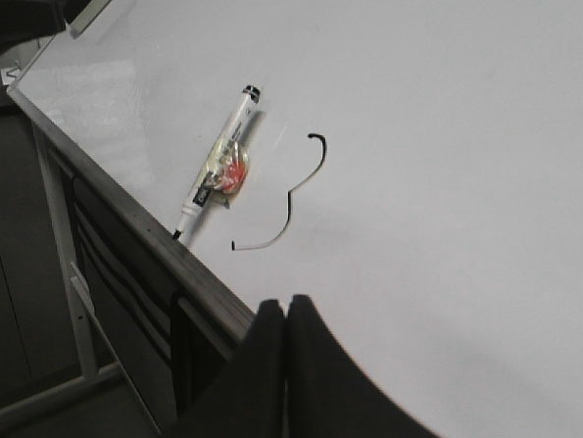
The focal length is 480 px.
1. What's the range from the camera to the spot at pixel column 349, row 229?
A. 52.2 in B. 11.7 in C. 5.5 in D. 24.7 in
B
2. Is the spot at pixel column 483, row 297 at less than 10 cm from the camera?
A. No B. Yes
A
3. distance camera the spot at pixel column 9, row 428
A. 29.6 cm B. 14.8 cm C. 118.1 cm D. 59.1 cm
C
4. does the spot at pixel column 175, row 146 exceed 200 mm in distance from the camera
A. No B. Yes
B
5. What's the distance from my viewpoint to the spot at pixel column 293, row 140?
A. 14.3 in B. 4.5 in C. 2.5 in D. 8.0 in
A
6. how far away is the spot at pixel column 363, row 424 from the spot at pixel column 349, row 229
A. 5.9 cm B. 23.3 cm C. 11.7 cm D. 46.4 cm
B
